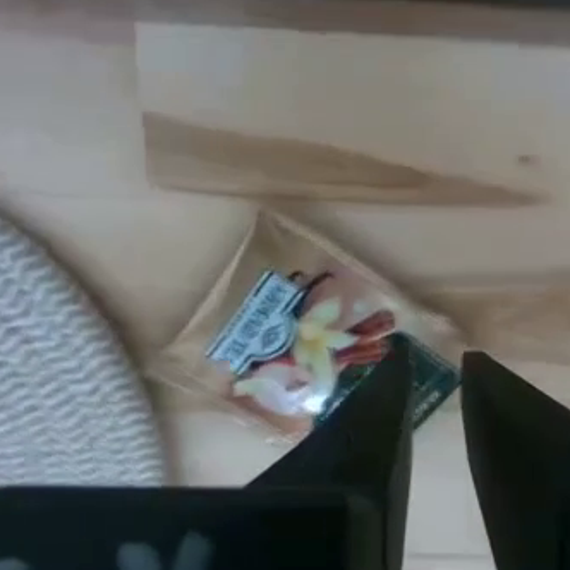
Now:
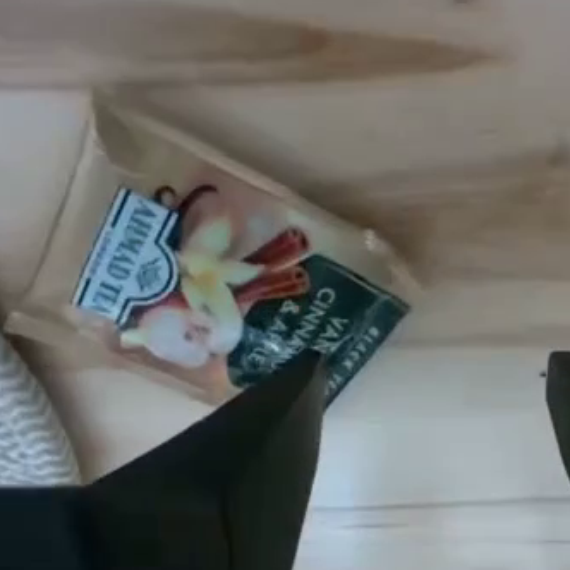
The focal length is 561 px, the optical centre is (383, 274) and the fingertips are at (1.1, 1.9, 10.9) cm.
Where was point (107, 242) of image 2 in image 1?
[246, 309]
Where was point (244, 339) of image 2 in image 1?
[331, 394]
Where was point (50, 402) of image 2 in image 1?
[162, 437]
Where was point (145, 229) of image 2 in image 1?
[277, 301]
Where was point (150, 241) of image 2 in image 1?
[277, 311]
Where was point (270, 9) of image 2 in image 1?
[394, 156]
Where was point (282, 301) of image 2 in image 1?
[368, 365]
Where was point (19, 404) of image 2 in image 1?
[142, 435]
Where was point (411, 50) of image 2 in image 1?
[486, 191]
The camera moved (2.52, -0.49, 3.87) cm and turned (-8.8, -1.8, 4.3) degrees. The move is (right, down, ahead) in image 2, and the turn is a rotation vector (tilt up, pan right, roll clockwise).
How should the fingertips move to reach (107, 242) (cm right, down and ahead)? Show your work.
Match in image 1: (246, 309)
Lens distortion: small
Corrected for the turn = (246, 309) rotated by (8.8, 1.8, -4.3) degrees = (264, 232)
Shift in x = 264 − 107 = 157 px
Pixels from centre = 264 − 383 = -119 px
Depth = (focal length × move right − pixels from centre × move ahead) ÷ shift = (561 × 2.52 − (-119) × 3.87) ÷ 157 = (1413.72 − (-460.53)) ÷ 157 = 1874.25 ÷ 157 = 11.9 cm
Right of the camera = (x − centre x) × depth ÷ focal length = (107 − 383) × 11.9 ÷ 561 = -5.9 cm
Down from the camera = (y − centre y) × depth ÷ focal length = (242 − 274) × 11.9 ÷ 561 = -0.7 cm
From the fingertips = (right, down, depth) − fingertips = (-5.9, -0.7, 11.9) − (1.1, 1.9, 10.9) = (-7.0, -2.6, 1.0) cm
Would the fingertips close on that exact spot? no
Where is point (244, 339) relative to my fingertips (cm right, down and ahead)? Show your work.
Match in image 1: (331, 394)
Lens distortion: small
Corrected for the turn = (331, 394) rotated by (8.8, 1.8, -4.3) degrees = (355, 309)
Shift in x = 355 − 244 = 111 px
Pixels from centre = 355 − 383 = -28 px
Depth = (focal length × move right − pixels from centre × move ahead) ÷ shift = (561 × 2.52 − (-28) × 3.87) ÷ 111 = (1413.72 − (-108.36)) ÷ 111 = 1522.08 ÷ 111 = 13.7 cm
Right of the camera = (x − centre x) × depth ÷ focal length = (244 − 383) × 13.7 ÷ 561 = -3.4 cm
Down from the camera = (y − centre y) × depth ÷ focal length = (339 − 274) × 13.7 ÷ 561 = 1.6 cm
From the fingertips = (right, down, depth) − fingertips = (-3.4, 1.6, 13.7) − (1.1, 1.9, 10.9) = (-4.5, -0.3, 2.8) cm
Would the fingertips close on that exact spot? no
